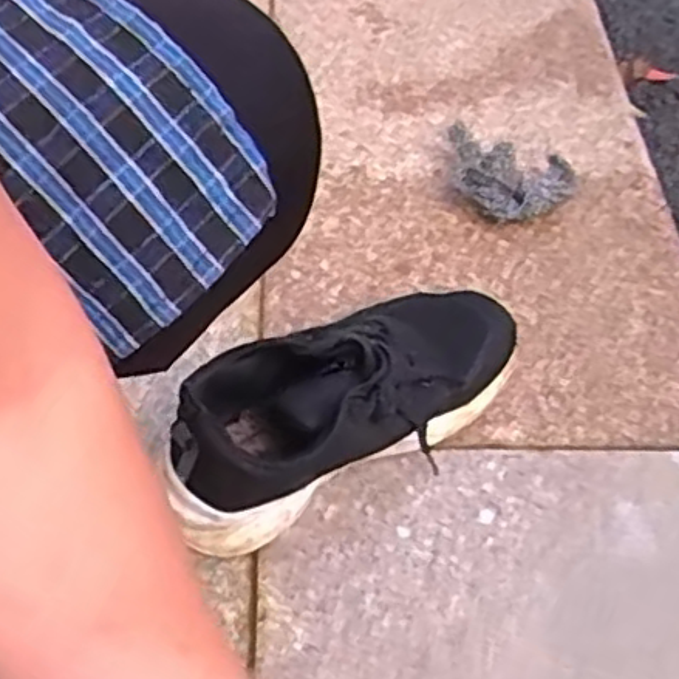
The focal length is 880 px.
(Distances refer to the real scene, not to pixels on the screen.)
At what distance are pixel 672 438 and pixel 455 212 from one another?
0.743 ft

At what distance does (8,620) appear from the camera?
0.25 meters

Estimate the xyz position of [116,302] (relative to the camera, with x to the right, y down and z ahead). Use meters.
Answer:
(-0.070, -0.012, 0.275)

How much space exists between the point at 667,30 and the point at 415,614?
2.379ft

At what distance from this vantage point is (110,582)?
25.6 centimetres

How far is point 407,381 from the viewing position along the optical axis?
1.696 ft

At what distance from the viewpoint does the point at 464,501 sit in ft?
1.77

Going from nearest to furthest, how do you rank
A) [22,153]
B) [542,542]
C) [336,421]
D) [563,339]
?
[22,153] < [336,421] < [542,542] < [563,339]

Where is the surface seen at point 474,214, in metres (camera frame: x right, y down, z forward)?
(0.103, -0.096, 0.676)

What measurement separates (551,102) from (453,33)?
0.408ft

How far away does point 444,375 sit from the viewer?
0.53 metres

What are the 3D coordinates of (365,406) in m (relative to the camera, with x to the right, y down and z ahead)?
(0.014, 0.036, 0.485)

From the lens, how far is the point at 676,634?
498 millimetres

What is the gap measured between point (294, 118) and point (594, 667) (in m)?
0.34

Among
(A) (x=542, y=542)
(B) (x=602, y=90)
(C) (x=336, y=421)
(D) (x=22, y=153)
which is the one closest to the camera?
(D) (x=22, y=153)

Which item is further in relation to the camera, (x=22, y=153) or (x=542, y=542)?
(x=542, y=542)

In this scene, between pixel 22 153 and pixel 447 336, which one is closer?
pixel 22 153

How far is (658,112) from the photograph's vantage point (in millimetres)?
856

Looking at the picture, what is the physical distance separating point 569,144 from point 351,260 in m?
0.23

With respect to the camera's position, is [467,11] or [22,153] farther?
[467,11]

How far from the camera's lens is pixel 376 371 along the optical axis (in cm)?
50.3

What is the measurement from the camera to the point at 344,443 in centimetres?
47.5

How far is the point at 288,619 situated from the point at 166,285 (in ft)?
0.91
